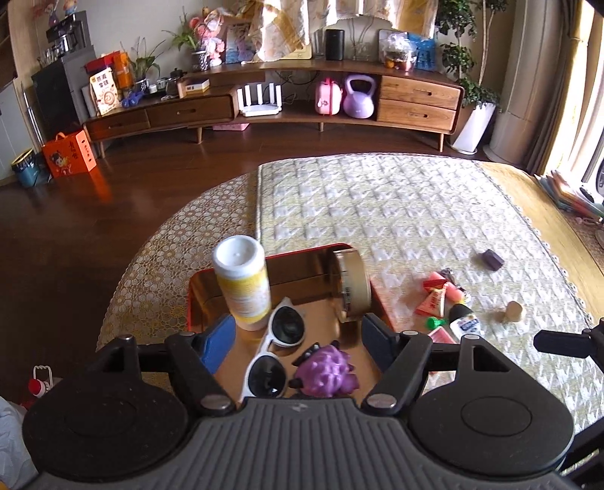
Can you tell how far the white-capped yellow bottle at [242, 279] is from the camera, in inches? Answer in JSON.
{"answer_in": 9.0}
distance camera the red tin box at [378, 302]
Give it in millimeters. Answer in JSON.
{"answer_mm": 258}
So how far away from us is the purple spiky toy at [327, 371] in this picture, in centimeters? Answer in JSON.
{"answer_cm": 22.1}
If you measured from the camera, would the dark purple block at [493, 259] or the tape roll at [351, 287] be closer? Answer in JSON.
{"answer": "tape roll"}
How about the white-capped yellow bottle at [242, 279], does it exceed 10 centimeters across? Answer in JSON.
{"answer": false}
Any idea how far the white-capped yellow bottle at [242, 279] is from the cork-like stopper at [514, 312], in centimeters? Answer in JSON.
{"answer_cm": 33.6}
